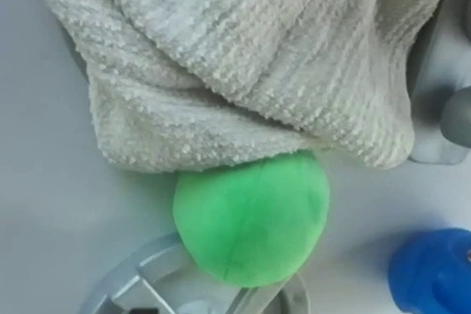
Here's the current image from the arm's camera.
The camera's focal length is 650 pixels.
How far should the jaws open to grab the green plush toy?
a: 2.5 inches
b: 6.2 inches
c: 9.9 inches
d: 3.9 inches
a
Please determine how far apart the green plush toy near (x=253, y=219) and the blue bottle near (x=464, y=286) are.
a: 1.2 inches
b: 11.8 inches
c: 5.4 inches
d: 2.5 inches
c
